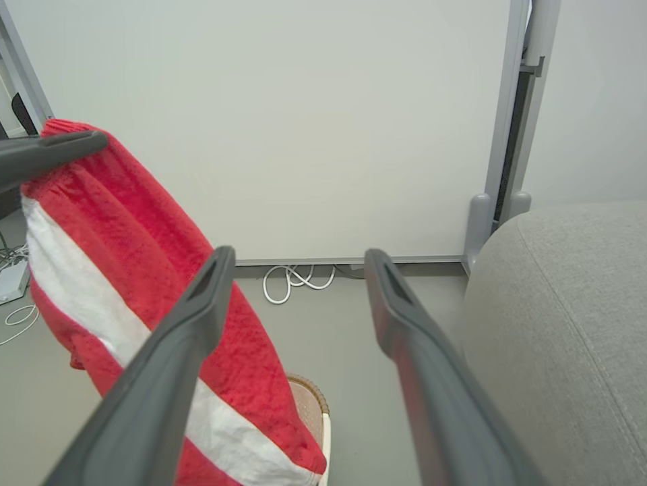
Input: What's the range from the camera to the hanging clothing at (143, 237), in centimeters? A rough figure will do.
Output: 17 cm.
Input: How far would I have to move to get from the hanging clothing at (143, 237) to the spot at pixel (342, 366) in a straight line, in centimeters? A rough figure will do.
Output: 59 cm.
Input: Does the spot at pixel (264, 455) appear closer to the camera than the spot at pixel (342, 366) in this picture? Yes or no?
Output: Yes.
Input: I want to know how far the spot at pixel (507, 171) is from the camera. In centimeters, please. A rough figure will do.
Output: 71 cm.
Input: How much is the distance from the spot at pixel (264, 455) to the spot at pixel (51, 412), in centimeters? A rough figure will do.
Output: 70 cm.
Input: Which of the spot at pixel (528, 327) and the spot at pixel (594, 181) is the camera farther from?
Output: The spot at pixel (594, 181).
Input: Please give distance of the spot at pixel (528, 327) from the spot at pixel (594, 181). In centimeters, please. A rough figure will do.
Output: 53 cm.
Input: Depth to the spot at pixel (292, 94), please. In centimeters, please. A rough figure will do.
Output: 65 cm.
